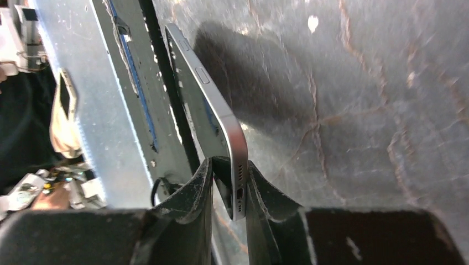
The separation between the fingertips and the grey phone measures 42 mm.
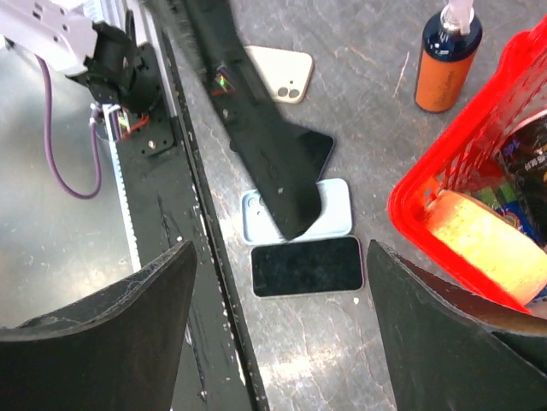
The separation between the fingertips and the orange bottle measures 301 mm.
